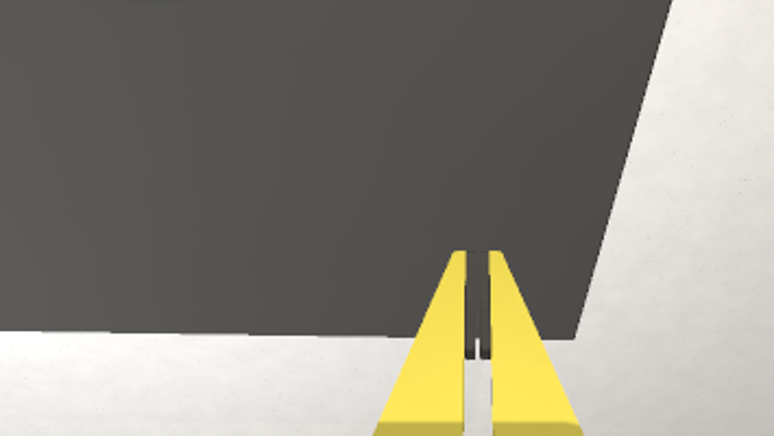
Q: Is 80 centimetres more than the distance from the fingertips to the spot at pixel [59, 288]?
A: yes
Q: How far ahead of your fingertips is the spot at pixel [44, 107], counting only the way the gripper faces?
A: Estimated 19.0 centimetres.
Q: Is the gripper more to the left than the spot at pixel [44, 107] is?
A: no
